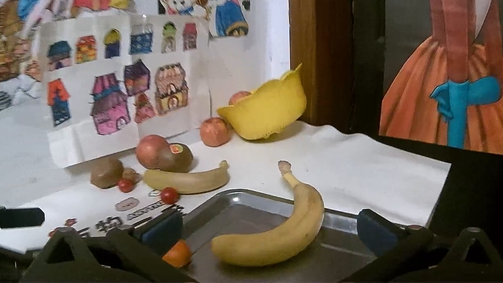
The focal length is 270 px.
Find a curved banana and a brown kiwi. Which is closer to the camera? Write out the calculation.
Curved banana: pixel (201, 181), depth ≈ 39.8 cm
Brown kiwi: pixel (175, 159), depth ≈ 43.8 cm
Depths: 39.8 < 43.8
Closer: curved banana
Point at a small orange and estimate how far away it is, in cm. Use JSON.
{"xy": [179, 255], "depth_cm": 25.0}
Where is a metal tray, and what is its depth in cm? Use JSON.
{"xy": [338, 252], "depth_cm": 27.5}
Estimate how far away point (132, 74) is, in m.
0.453
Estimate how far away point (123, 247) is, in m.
0.067
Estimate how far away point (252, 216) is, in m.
0.350
